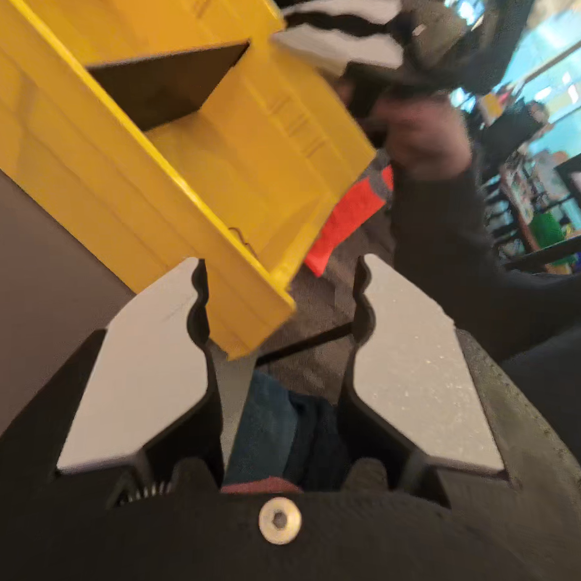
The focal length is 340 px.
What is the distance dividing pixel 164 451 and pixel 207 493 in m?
0.02

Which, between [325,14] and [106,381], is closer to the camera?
[106,381]

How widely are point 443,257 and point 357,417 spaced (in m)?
0.33

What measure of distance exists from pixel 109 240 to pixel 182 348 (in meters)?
0.13

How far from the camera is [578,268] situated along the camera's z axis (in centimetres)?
198.6

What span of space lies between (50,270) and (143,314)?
4.83 inches

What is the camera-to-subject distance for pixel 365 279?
0.11 meters

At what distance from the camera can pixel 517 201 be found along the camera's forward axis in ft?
7.88

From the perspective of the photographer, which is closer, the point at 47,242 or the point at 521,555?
the point at 521,555

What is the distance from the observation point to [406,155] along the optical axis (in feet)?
1.06

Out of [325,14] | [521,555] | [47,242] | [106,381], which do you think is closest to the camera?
[521,555]

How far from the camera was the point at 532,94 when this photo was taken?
4690 millimetres

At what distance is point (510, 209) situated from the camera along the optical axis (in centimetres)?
239.0

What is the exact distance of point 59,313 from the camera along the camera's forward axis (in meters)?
0.17

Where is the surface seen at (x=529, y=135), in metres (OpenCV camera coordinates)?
(1.441, -0.940, 2.087)

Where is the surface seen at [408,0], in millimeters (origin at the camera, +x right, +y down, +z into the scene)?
(94, -233, 272)

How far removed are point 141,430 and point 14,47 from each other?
15.0 centimetres

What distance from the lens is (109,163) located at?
0.14 m

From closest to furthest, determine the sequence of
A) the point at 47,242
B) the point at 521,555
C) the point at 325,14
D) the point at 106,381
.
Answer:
the point at 521,555
the point at 106,381
the point at 47,242
the point at 325,14

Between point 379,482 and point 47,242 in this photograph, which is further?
point 47,242

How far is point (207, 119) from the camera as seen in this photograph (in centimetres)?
30.8

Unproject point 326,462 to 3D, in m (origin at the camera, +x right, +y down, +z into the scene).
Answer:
(0.026, 0.130, 0.257)

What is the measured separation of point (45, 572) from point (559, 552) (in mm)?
71
